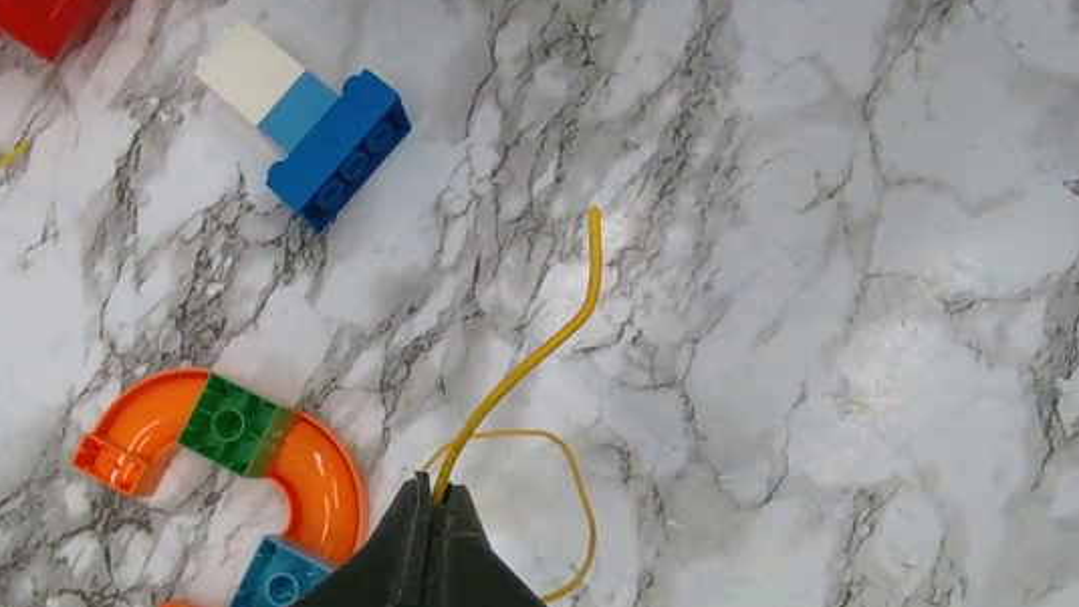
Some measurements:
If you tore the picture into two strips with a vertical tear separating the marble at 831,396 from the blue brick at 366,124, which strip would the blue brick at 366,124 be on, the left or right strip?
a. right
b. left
b.
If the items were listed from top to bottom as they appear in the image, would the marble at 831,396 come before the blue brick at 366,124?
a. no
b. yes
a.
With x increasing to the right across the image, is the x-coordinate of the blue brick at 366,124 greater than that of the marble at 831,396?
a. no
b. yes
a.
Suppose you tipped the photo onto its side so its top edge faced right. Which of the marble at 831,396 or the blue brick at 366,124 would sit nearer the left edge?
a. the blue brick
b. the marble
b.
